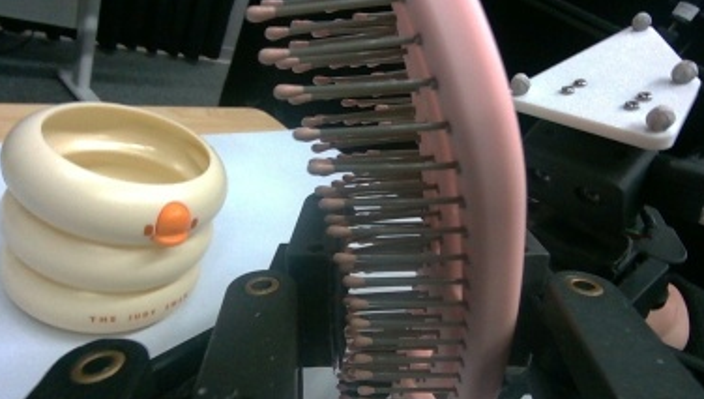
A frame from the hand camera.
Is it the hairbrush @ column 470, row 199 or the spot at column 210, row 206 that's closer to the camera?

hairbrush @ column 470, row 199

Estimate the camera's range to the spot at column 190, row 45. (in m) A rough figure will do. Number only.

2.25

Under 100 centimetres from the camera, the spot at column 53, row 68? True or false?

false

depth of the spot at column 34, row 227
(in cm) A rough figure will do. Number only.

19

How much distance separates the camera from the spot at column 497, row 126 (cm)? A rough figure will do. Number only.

6

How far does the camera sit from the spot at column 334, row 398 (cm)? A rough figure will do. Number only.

25

